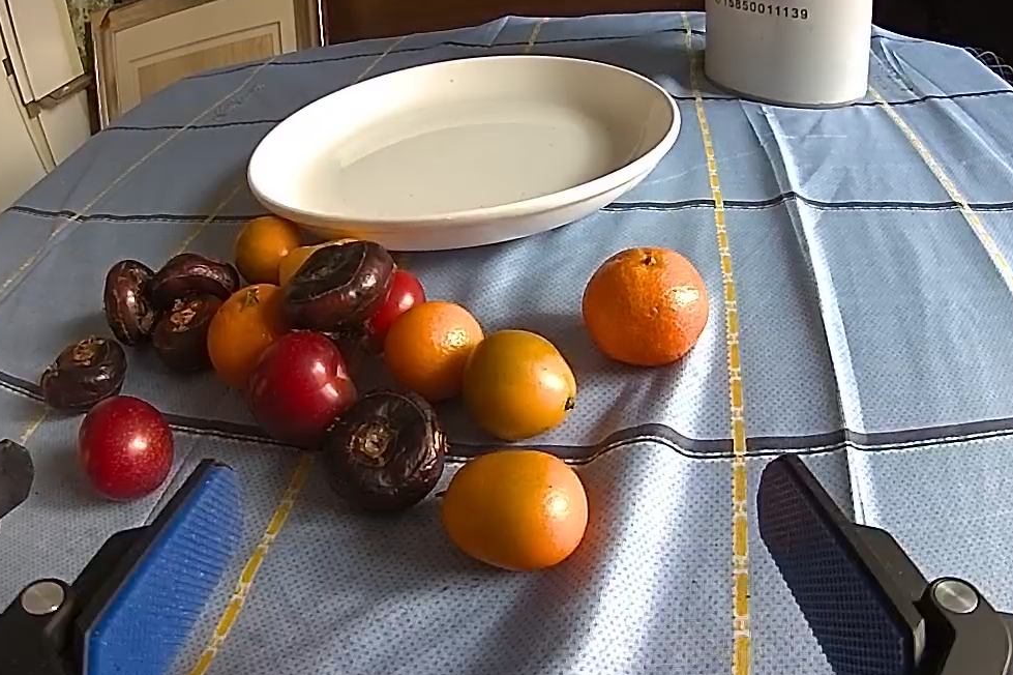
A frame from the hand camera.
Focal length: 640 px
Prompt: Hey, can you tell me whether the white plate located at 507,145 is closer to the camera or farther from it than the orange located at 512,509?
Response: Farther

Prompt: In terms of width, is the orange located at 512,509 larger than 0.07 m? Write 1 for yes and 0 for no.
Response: 0

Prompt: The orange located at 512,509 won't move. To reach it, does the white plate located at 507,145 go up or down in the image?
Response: Down

